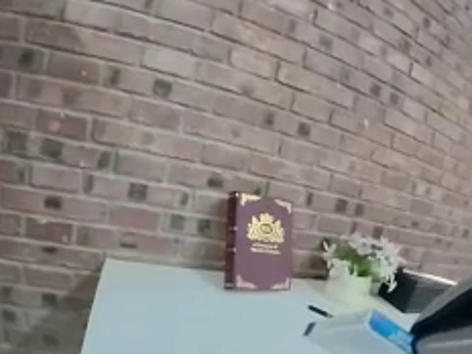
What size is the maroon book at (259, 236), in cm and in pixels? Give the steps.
Actual size ≈ 21.4 cm
Endpoints: (259, 196), (259, 289)
Apparent size = 289 - 196 = 93 px
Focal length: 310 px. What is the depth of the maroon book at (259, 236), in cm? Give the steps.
Distance = focal length · actual size / apparent size = 310 · 21.4 / 93 = 71.3 cm
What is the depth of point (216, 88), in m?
0.662
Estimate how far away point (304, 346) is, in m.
0.517
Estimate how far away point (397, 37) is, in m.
0.795
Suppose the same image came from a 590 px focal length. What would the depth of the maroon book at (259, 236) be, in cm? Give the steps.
Distance = focal length · actual size / apparent size = 590 · 21.4 / 93 = 135.8 cm
